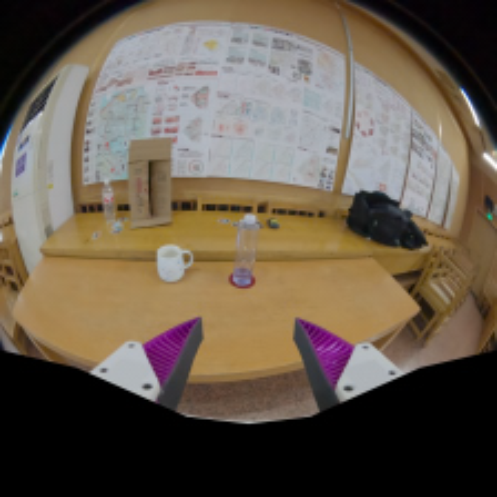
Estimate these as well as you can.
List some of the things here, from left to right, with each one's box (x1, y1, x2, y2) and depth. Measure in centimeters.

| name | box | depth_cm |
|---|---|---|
| clear plastic bottle | [102, 178, 115, 224] | 74.0 |
| brown cardboard box | [129, 138, 173, 229] | 75.0 |
| white mug | [158, 244, 193, 282] | 55.8 |
| wooden chair | [197, 193, 257, 213] | 109.3 |
| clear plastic bottle | [233, 213, 260, 286] | 54.0 |
| white poster | [342, 64, 410, 200] | 115.8 |
| black bag | [346, 191, 426, 248] | 95.2 |

